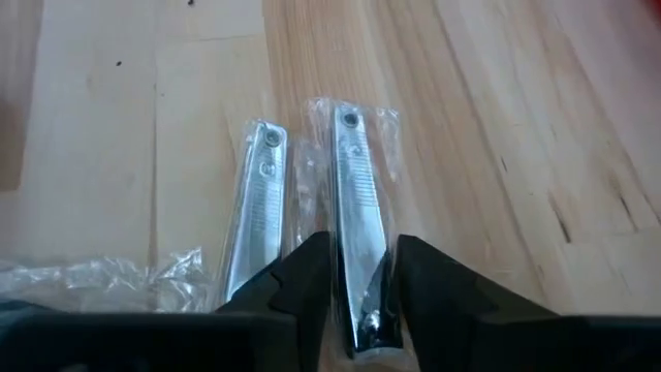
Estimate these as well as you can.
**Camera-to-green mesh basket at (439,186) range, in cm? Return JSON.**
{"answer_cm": null}

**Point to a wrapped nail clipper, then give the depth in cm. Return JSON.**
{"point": [358, 223], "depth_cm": 10.5}

